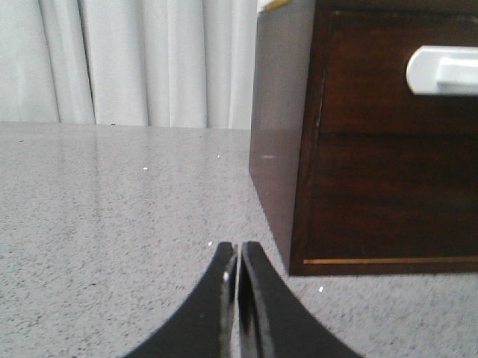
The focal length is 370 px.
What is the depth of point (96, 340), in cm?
22.7
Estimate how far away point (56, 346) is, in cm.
22.2
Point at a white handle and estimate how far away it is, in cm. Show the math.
Pixel: (438, 70)
Opposite edges: (442, 46), (442, 94)
Size in pixels = 94 − 46 = 48 px
Actual size ≈ 3.1 cm
Distance from the camera = focal length × actual size ÷ size in pixels = 370 × 3.1 ÷ 48 = 23.9 cm
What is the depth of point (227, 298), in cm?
8.1
